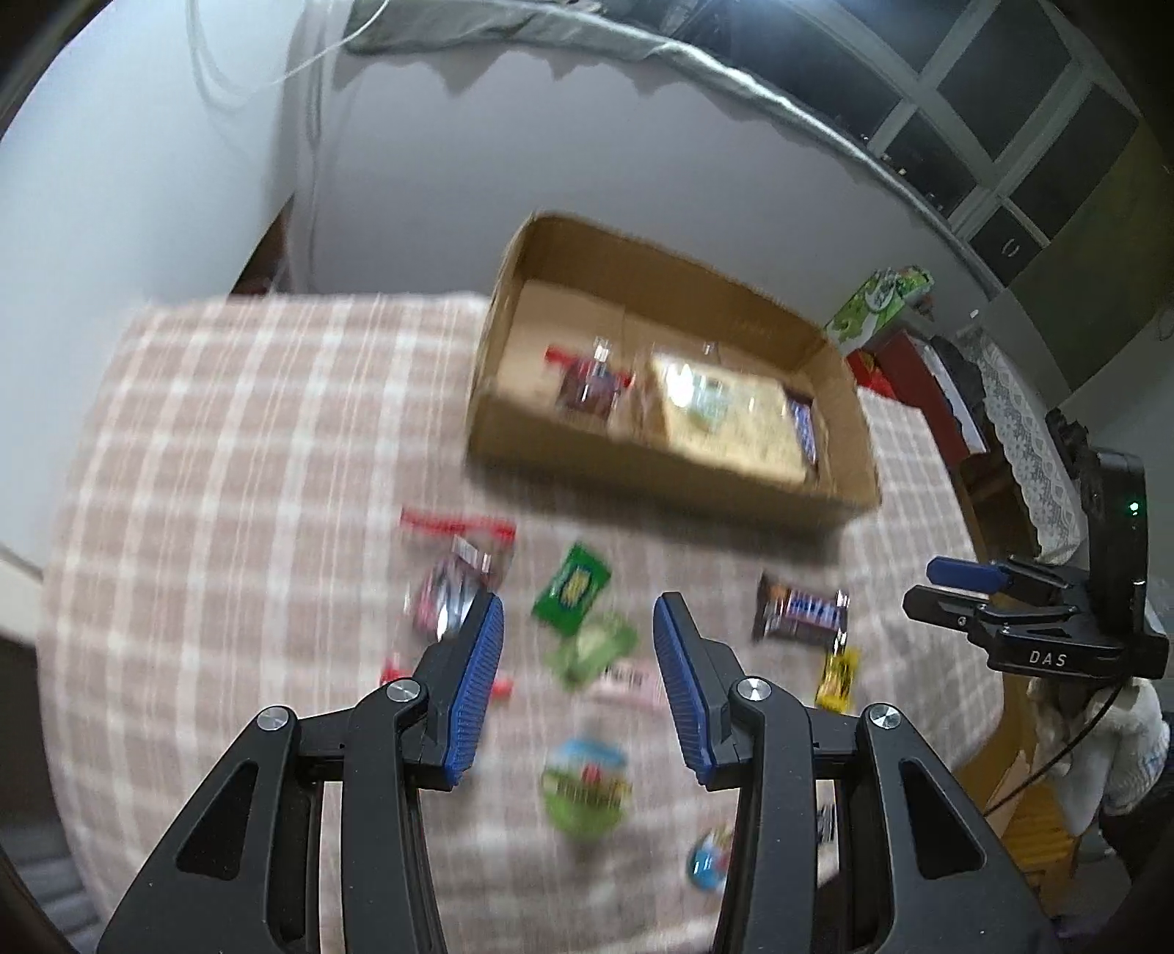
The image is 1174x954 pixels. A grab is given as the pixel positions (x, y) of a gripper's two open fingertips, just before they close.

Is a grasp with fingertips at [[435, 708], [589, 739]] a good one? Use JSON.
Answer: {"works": false, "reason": "finger_hits_object"}

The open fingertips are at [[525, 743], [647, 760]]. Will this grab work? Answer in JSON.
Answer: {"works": true}

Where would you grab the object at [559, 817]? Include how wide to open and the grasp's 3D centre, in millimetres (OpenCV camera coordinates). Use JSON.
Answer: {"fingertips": [[503, 754], [659, 804]], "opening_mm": 80, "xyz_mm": [3, 132, 171]}

